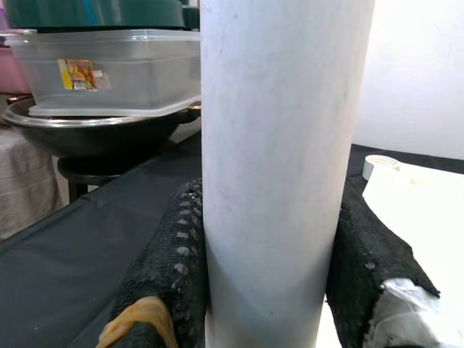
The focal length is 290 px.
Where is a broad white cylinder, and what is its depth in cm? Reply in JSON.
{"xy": [283, 61], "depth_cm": 5.1}
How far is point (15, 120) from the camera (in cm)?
49.0
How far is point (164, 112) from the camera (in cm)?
53.7
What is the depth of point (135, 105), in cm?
52.2
